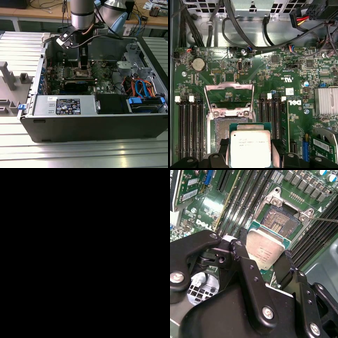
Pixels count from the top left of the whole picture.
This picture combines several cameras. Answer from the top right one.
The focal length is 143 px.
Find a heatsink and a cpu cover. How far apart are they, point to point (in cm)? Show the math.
Heatsink: at (330, 100), depth ≈ 22.0 cm
Cpu cover: at (229, 85), depth ≈ 22.5 cm
Offset in the image plane ≈ 16.0 cm
Depth offset = 22.5 − 22.0 = 0.5 cm
Distance = √(offset in the image plane² + depth offset²) = √(16.0² + 0.5²) = 16.0 cm
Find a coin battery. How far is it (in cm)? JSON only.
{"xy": [198, 64], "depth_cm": 22.5}
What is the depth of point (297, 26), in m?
0.211
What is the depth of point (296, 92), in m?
0.231
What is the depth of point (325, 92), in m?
0.224
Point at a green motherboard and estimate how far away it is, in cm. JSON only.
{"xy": [270, 77], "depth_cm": 23.2}
